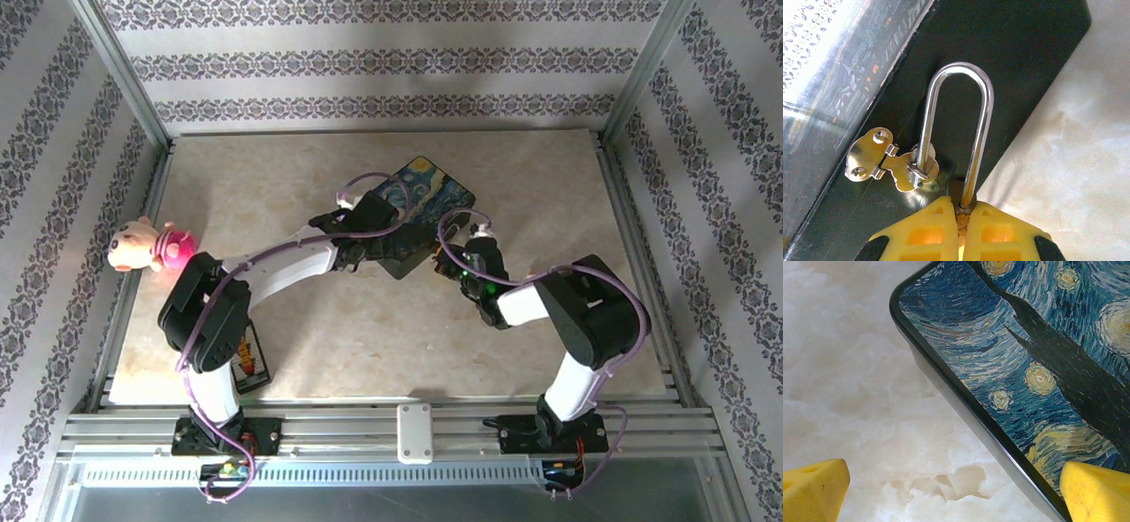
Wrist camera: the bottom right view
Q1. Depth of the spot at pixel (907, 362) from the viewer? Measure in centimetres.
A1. Around 18.5 cm.

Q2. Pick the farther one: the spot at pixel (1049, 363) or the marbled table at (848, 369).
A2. The marbled table at (848, 369).

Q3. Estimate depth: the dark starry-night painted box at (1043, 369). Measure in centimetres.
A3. Around 11.1 cm.

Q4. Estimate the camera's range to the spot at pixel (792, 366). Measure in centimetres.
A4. Around 17.9 cm.

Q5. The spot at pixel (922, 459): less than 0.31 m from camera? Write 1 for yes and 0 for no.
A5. 1

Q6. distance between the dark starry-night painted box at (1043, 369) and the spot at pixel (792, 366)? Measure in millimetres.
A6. Around 196 mm.

